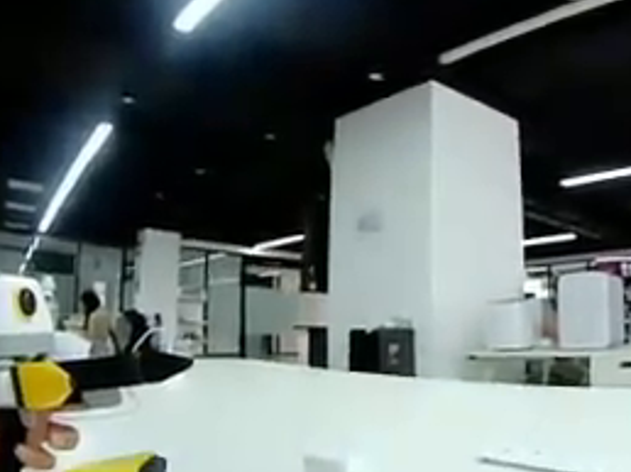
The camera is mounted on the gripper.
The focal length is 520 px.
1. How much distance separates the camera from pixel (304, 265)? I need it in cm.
437
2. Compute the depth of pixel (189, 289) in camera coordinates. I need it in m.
6.04
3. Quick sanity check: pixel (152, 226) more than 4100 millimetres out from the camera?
yes
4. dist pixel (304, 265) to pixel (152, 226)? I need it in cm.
304
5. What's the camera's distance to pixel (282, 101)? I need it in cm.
415
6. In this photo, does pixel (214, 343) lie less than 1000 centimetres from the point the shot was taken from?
yes
